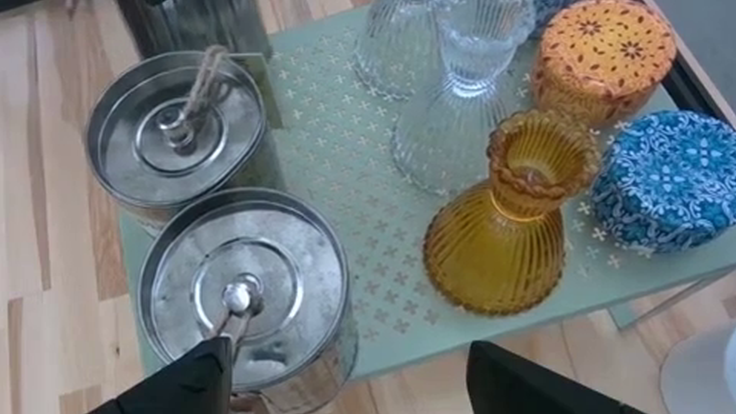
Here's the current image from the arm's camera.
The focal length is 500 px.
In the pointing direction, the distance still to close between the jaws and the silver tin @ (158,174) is 0.104 m.
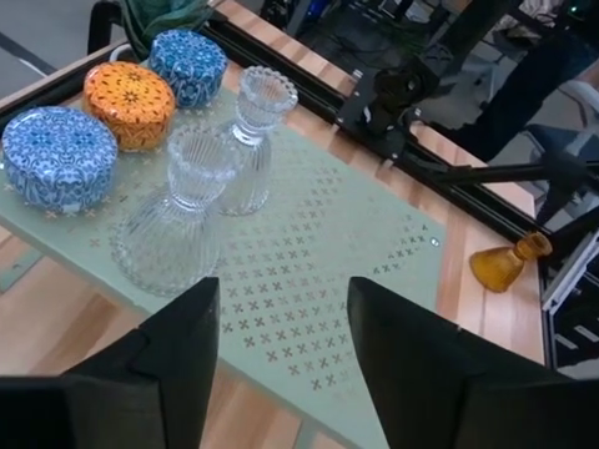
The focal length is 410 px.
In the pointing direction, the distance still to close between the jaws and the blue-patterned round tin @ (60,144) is 0.138 m.
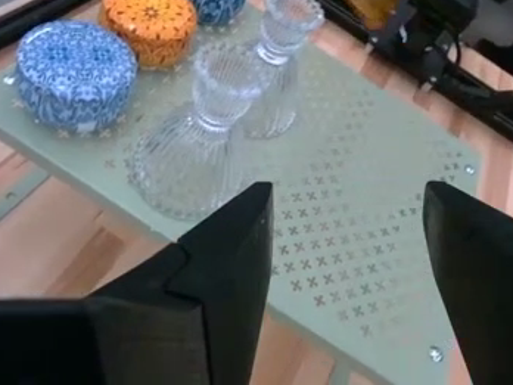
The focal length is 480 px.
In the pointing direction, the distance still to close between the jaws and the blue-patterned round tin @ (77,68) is 0.157 m.
